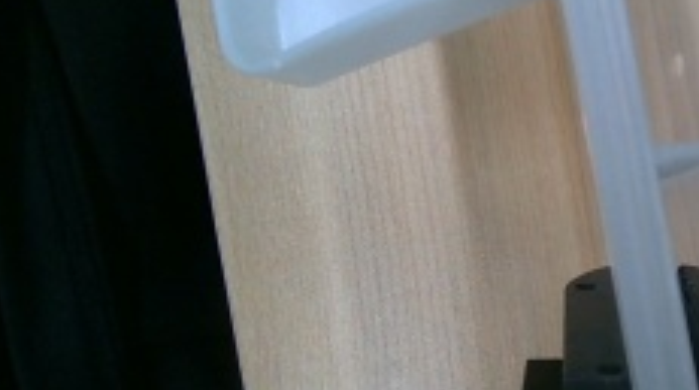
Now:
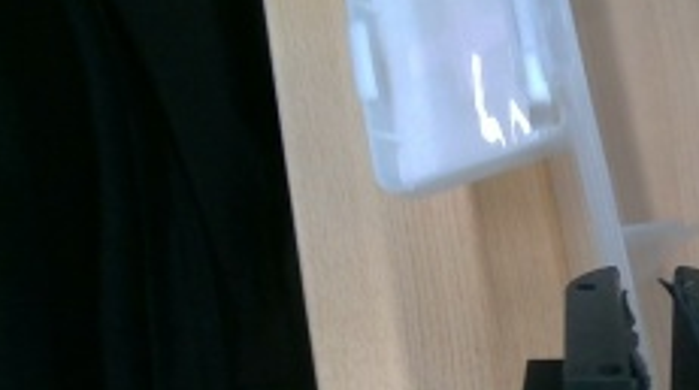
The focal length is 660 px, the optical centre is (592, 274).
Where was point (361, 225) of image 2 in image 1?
[291, 126]
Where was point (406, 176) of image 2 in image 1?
[287, 44]
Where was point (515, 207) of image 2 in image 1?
[512, 101]
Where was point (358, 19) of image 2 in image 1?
out of view
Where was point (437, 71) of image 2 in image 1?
out of view
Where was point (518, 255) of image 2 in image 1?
[515, 172]
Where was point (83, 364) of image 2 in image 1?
out of view
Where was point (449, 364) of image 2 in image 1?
[417, 326]
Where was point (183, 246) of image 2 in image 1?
[47, 154]
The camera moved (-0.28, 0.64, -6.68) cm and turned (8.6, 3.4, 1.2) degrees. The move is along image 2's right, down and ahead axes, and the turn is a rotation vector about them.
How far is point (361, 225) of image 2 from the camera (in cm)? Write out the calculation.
Match in image 1: (291, 126)
Lens distortion: small
Corrected for the turn = (291, 126) rotated by (-8.6, -3.4, -1.2) degrees = (247, 231)
Parallax in x = 247 − 361 = -114 px
Pixels from centre = 247 − 592 = -345 px
Depth = (focal length × move right − pixels from centre × move ahead) ÷ parallax = (660 × (-0.28) − (-345) × (-6.68)) ÷ (-114) = (-184.8 − 2304.6) ÷ (-114) = -2489.4 ÷ (-114) = 21.8 cm
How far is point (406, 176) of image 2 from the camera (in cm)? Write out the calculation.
Match in image 1: (287, 44)
Lens distortion: small
Corrected for the turn = (287, 44) rotated by (-8.6, -3.4, -1.2) degrees = (248, 152)
Parallax in x = 248 − 406 = -158 px
Pixels from centre = 248 − 592 = -344 px
Depth = (focal length × move right − pixels from centre × move ahead) ÷ parallax = (660 × (-0.28) − (-344) × (-6.68)) ÷ (-158) = (-184.8 − 2297.92) ÷ (-158) = -2482.72 ÷ (-158) = 15.7 cm
